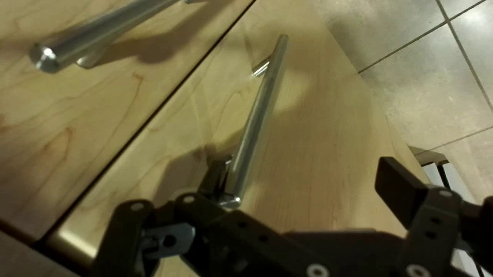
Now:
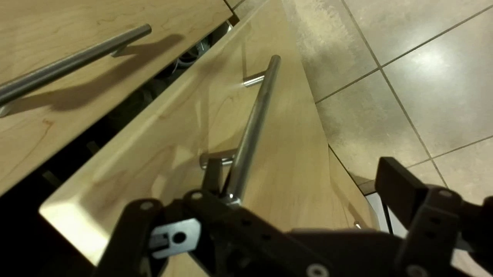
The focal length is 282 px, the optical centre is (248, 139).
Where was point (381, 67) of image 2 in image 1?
[449, 21]
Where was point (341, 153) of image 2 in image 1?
[395, 122]
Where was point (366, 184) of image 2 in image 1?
[421, 155]
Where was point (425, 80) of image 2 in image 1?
out of view
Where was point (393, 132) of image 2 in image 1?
[456, 95]
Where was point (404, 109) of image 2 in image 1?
[472, 69]
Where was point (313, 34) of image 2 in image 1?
out of view
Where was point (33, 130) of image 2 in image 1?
[124, 86]
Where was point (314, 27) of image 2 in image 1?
out of view
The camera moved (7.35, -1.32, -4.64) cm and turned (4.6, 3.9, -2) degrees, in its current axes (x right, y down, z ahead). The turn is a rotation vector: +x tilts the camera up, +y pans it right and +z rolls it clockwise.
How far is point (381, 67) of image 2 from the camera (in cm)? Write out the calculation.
Same point in image 1: (449, 21)
Lens distortion: small
Without the rotation = (449, 21) rotated by (-4.6, -3.9, 2) degrees = (420, 57)
Disparity in x = 420 - 381 = 39 px
Pixels from centre = 420 - 248 = 172 px
Depth = (focal length * move right - pixels from centre * move ahead) / disparity = (282 * 7.35 - 172 * (-4.64)) / 39 = (2072.7 - (-798.08)) / 39 = 2870.78 / 39 = 73.6 cm
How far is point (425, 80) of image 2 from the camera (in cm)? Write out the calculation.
Same point in image 1: out of view, so can't triangulate
Depth ~ 74.2 cm
